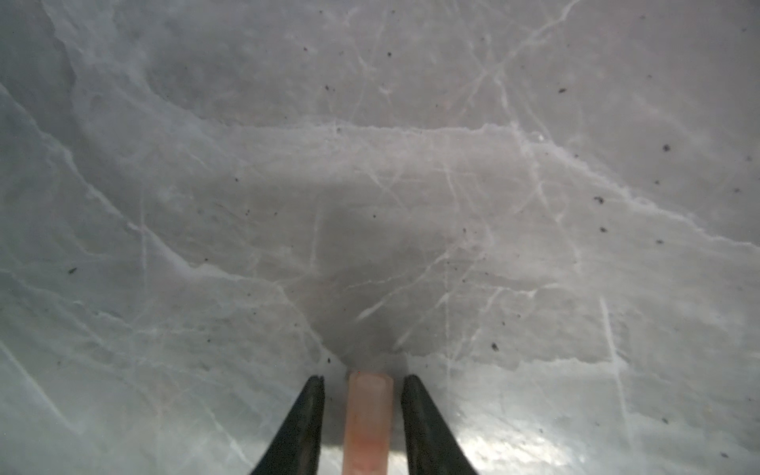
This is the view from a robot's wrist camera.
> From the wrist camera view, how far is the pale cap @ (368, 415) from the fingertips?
Roughly 0.3in
